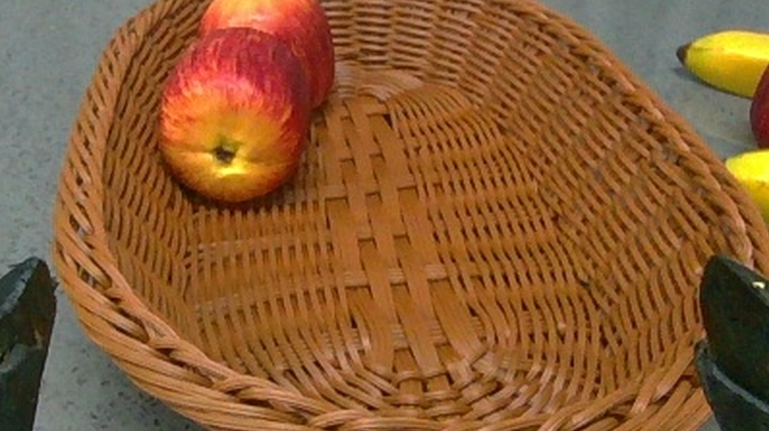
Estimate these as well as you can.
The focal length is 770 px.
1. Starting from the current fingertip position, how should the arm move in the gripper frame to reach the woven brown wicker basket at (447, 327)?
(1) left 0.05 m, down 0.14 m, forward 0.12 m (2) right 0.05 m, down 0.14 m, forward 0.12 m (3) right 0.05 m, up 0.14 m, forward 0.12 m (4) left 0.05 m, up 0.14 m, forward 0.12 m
(2)
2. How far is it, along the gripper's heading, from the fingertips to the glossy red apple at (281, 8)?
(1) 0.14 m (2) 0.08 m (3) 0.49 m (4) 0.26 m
(4)
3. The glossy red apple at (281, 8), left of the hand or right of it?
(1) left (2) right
(1)
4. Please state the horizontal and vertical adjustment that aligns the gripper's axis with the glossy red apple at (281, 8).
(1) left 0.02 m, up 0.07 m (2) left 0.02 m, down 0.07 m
(2)
